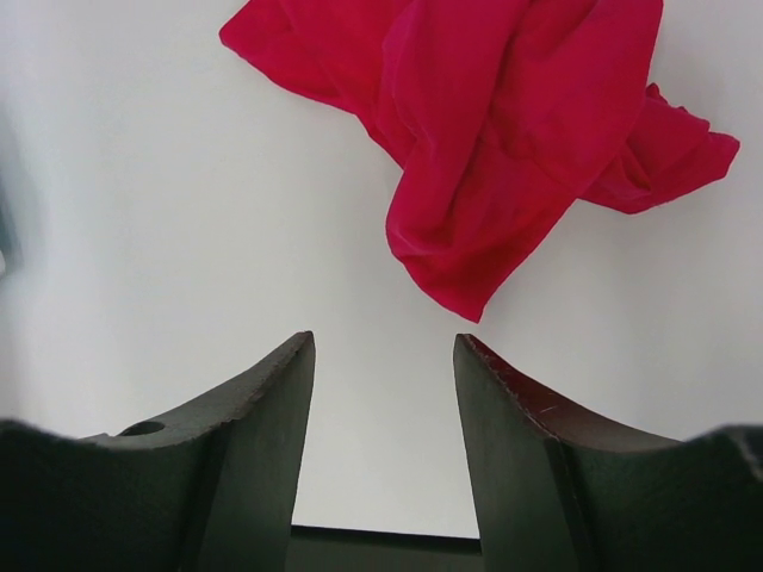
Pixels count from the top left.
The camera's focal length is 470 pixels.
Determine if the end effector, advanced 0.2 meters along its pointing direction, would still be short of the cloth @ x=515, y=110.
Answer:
No.
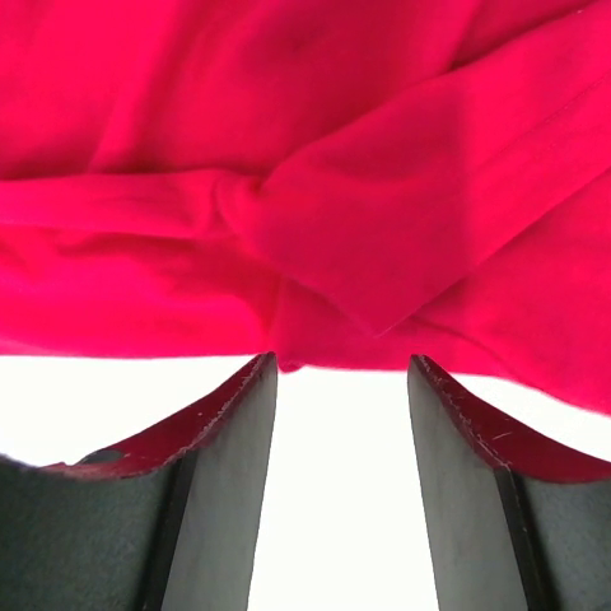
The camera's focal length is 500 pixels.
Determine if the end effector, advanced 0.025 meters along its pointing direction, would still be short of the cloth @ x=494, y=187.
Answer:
Yes.
